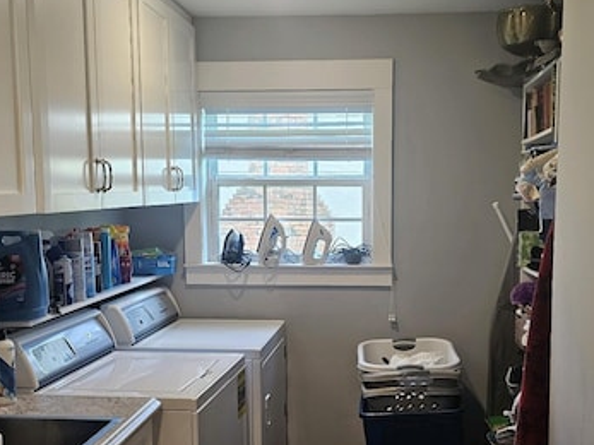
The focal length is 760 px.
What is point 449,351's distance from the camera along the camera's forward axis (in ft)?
11.0

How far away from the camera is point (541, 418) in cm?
187

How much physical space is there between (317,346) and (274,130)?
1081 millimetres

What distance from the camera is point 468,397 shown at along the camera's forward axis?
11.8ft

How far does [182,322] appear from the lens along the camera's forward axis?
364 cm

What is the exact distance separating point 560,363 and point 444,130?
2.11m

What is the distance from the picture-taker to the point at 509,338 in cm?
348

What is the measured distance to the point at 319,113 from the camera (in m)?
3.73

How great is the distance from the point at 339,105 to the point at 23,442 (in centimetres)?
222

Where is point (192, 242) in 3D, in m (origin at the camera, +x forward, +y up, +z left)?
(3.77, -0.10, 0.51)

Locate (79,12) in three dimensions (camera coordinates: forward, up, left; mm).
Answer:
(2352, 625, 649)

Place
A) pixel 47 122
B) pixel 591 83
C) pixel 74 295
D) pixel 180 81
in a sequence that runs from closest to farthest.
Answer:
pixel 591 83 → pixel 47 122 → pixel 74 295 → pixel 180 81

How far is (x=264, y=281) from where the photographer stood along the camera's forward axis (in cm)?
371

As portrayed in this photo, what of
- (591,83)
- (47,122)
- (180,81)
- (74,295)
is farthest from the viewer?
(180,81)

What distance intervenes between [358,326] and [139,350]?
44.4 inches

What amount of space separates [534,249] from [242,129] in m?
1.61

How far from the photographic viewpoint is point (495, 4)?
11.0 ft

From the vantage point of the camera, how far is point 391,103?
11.8 feet

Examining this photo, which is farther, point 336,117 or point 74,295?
point 336,117

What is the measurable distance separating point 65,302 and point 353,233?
1583mm

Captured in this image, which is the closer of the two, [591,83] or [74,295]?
[591,83]

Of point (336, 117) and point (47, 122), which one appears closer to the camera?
point (47, 122)

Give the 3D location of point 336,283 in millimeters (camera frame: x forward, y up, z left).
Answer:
(3670, -298, -194)
